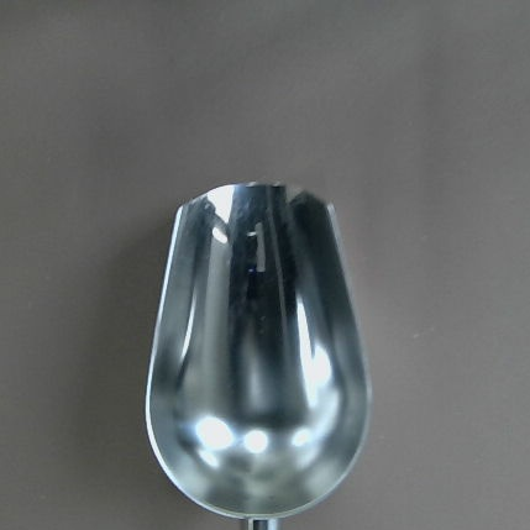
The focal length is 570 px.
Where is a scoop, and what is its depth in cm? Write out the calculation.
Pixel: (253, 454)
Edges: (243, 519), (285, 186)
Apparent size = √((285 − 243)² + (519 − 186)²) = 336 px
Real size ≈ 16.6 cm
Distance = focal length × real size ÷ apparent size = 570 × 16.6 ÷ 336 = 28.2 cm
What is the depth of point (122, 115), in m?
0.313
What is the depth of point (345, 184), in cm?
30.9
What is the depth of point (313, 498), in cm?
28.4
